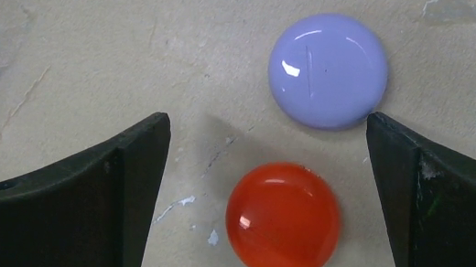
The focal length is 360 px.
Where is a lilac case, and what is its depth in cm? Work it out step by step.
Pixel: (329, 70)
Edge pixels: (268, 71), (387, 71)
Apparent span = 387 - 268 = 119 px
Actual span ≈ 5.0 cm
Distance from the camera = focal length * actual span / apparent span = 360 * 5.0 / 119 = 15.1 cm
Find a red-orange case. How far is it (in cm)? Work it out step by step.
Pixel: (283, 220)
Edge pixels: (241, 179), (324, 262)
Apparent span = sqrt((324 - 241)^2 + (262 - 179)^2) = 117 px
Actual span ≈ 4.8 cm
Distance from the camera = focal length * actual span / apparent span = 360 * 4.8 / 117 = 14.8 cm
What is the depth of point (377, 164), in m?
0.14
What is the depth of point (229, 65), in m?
0.17
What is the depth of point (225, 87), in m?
0.17
